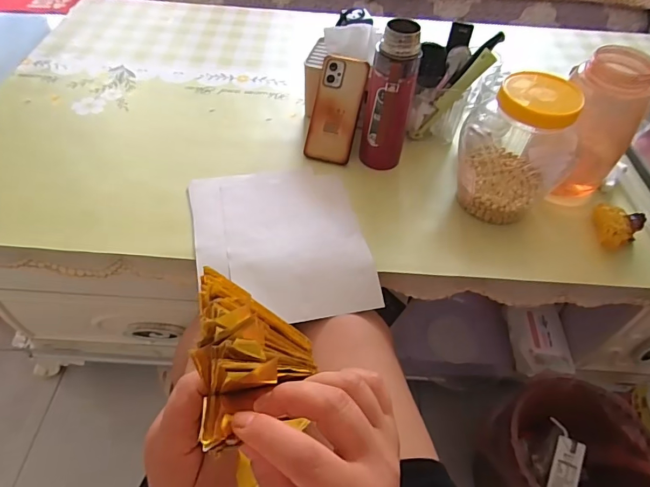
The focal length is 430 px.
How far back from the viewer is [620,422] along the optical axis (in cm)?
69.1

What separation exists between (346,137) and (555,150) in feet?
1.002

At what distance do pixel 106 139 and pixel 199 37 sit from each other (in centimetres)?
37.7

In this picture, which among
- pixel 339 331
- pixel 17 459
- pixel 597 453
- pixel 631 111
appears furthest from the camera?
pixel 17 459

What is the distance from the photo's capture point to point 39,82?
81.8 centimetres

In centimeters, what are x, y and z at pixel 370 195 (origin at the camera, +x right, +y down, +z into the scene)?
(7.2, -7.6, 67.6)

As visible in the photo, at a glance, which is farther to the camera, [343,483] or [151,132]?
[151,132]

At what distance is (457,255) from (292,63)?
1.810 ft

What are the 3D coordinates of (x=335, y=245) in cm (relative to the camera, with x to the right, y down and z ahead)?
(1.4, 0.3, 58.4)

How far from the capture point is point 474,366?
0.870 m

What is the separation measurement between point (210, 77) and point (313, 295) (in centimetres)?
55.2

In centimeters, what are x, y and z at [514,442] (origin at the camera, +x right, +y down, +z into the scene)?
(29.2, 30.5, 65.8)

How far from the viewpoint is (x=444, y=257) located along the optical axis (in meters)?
0.614

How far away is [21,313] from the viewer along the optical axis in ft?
2.604

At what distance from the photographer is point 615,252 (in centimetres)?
59.9

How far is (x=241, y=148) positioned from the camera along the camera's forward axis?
0.732 metres

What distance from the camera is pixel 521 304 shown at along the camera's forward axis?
602mm

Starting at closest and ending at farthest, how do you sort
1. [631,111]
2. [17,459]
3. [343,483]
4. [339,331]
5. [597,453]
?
[343,483], [339,331], [631,111], [597,453], [17,459]

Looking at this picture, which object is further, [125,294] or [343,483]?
[125,294]

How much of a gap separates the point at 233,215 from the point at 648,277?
58.6cm

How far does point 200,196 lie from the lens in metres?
0.642

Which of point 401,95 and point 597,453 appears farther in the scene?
point 597,453

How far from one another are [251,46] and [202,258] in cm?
59.0
